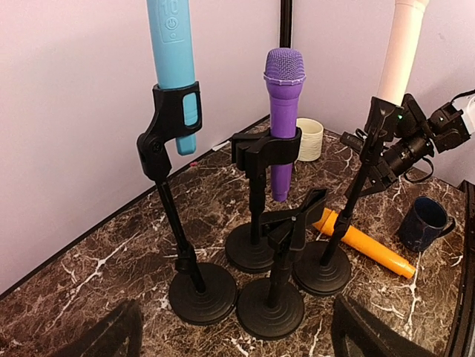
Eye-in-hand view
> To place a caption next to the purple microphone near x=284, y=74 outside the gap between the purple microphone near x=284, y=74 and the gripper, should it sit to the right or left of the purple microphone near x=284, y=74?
right
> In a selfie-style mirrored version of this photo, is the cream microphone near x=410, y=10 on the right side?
no
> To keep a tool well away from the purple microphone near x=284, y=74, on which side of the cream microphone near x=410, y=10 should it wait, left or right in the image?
right
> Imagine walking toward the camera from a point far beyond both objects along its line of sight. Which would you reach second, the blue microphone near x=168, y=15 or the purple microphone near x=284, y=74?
the blue microphone
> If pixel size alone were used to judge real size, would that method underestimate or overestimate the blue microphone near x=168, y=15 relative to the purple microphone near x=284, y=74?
overestimate
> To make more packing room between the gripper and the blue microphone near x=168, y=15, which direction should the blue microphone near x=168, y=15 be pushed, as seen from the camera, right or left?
left
